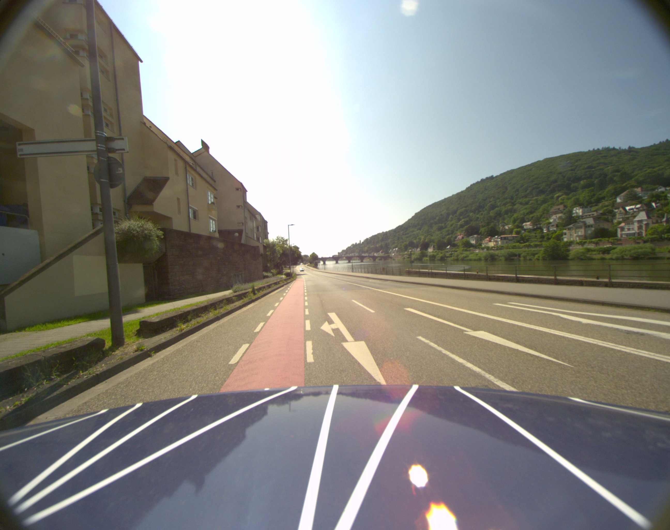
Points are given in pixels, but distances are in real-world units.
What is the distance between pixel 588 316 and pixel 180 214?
21.7 meters

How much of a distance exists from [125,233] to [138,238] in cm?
41

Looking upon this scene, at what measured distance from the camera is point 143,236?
928 centimetres

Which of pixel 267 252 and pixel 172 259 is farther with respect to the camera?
pixel 267 252

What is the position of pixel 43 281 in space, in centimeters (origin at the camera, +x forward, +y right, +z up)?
(652, -812, -39)

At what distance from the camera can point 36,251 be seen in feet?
23.7

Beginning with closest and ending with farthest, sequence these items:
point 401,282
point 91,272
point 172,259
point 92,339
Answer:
1. point 92,339
2. point 91,272
3. point 172,259
4. point 401,282

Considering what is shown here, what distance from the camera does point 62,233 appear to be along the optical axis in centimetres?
808

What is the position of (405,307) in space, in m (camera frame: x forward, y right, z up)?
(9.57, 2.83, -1.62)

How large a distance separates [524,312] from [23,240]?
15917 mm

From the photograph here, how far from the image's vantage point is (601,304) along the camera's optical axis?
27.3 feet

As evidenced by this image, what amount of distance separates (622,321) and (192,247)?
725 inches

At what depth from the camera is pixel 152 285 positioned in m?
11.5

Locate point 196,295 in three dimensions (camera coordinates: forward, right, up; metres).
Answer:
(13.99, -8.33, -1.66)

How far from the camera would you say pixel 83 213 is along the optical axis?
29.3 feet

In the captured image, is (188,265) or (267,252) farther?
(267,252)

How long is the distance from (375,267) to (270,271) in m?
18.3

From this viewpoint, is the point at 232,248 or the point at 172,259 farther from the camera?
the point at 232,248

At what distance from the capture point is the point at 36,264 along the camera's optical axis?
7205 millimetres

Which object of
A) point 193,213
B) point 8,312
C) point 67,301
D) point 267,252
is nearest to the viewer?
point 8,312

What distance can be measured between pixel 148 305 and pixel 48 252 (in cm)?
372

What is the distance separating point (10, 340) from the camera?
539 cm

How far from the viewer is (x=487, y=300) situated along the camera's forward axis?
11.0m
